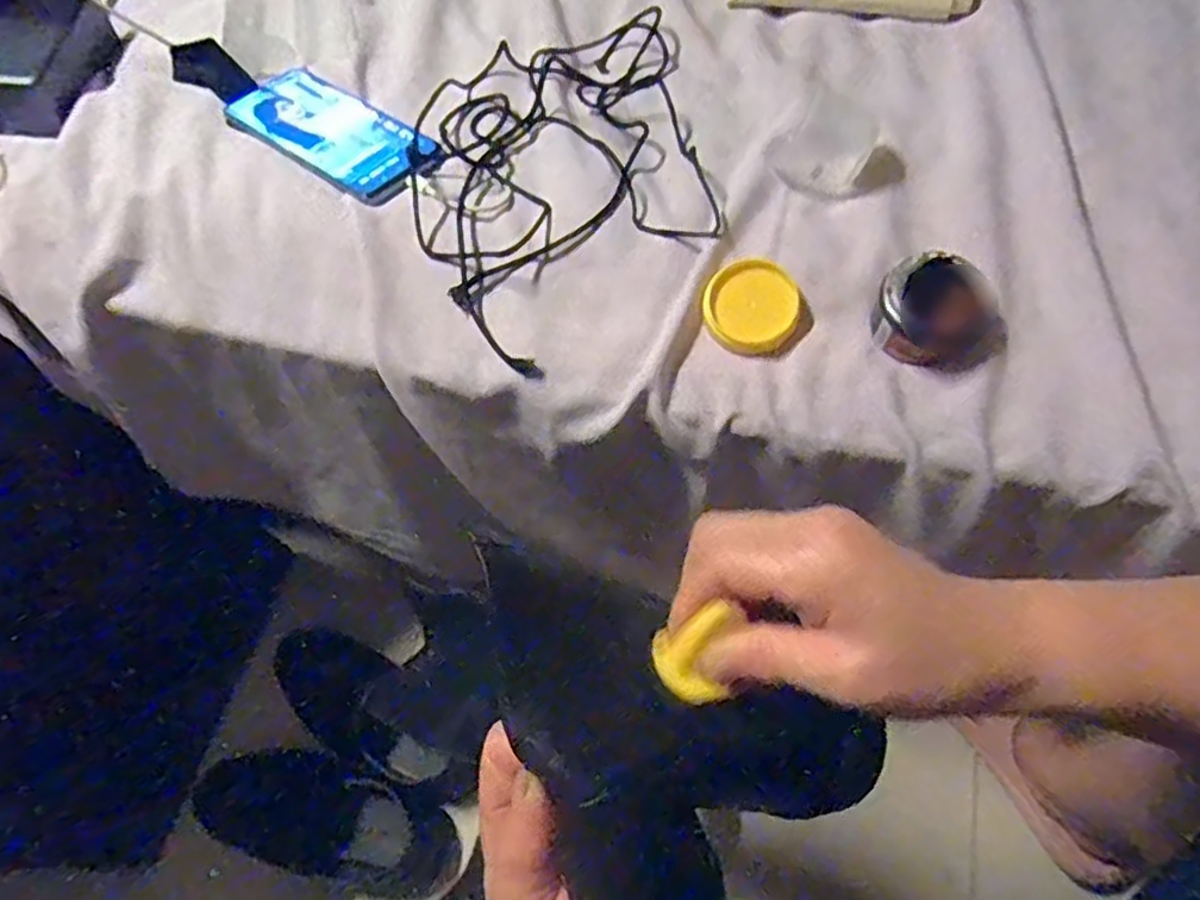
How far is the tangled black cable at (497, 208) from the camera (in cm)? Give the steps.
Opposite edges: (419, 249), (677, 44)
Real span across the view ≈ 22.7 cm
Span in the image = √((677 − 419)² + (249 − 44)²) = 330 px
Focal length ≈ 740 px
Distance from the camera = focal length × real span / span in the image = 740 × 22.7 / 330 = 50.9 cm
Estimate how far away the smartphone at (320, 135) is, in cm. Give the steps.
Opposite edges: (249, 92), (404, 182)
Real span across the view ≈ 12.9 cm
Span in the image = √((404 − 249)² + (182 − 92)²) = 179 px
Distance from the camera = focal length × real span / span in the image = 740 × 12.9 / 179 = 53.3 cm
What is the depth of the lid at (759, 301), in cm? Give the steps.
Opposite edges: (700, 307), (805, 307)
Real span across the view ≈ 6.2 cm
Span in the image = 805 − 700 = 105 px
Distance from the camera = focal length × real span / span in the image = 740 × 6.2 / 105 = 43.7 cm
